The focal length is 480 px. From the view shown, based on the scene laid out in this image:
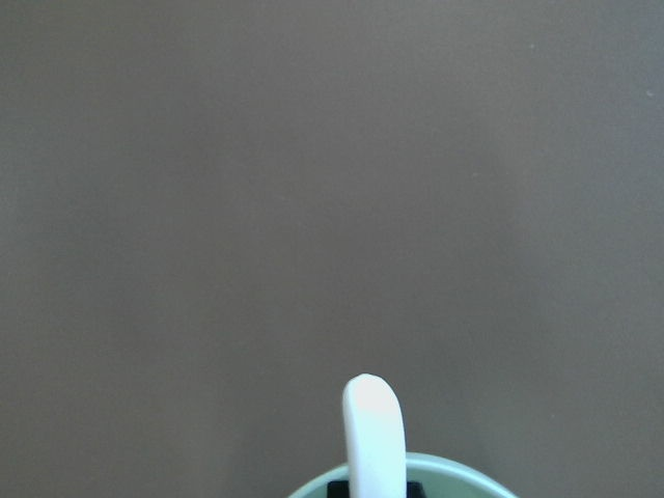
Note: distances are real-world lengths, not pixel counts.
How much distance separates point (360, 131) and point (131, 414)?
0.19 metres

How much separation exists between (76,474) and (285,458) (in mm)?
120

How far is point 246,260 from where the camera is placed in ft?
0.81

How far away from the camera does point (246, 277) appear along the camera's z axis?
0.813ft

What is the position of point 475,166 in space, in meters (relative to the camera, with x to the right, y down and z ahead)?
(0.068, -0.038, 0.228)

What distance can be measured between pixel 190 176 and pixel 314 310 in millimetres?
99

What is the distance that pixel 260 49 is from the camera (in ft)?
0.83

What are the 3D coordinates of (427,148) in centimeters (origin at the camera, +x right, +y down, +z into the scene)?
(4.6, -4.8, 23.3)

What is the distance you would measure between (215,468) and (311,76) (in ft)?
0.68

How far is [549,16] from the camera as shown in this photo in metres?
0.23

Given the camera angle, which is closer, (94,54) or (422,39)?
(422,39)

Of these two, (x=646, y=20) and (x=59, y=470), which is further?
(x=59, y=470)

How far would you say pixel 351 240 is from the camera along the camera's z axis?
0.779ft

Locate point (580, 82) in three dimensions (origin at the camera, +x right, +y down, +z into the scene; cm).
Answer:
(11.4, -7.6, 22.1)

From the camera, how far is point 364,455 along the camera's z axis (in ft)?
0.40

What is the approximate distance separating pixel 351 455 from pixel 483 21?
0.21m

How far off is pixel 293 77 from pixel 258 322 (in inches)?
5.03

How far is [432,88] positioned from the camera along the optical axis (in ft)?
0.77

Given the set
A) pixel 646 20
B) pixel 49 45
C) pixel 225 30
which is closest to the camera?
pixel 646 20

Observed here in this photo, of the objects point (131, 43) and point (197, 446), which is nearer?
point (197, 446)

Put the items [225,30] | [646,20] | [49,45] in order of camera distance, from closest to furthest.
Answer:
1. [646,20]
2. [225,30]
3. [49,45]

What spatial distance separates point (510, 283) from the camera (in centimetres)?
22.1

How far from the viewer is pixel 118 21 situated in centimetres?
27.3
